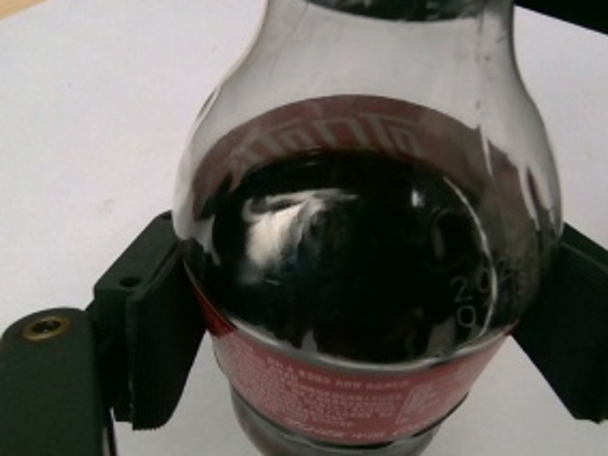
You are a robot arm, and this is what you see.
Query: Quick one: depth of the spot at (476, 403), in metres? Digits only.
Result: 0.189
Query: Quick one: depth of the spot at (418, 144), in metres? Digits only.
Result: 0.066
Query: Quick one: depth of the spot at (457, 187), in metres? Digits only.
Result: 0.067
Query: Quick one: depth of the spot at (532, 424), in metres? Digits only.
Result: 0.185
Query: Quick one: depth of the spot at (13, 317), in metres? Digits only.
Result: 0.208
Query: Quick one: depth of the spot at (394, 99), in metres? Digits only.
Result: 0.064
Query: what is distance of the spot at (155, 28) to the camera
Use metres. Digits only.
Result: 0.361
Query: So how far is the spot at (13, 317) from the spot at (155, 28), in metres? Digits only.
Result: 0.248
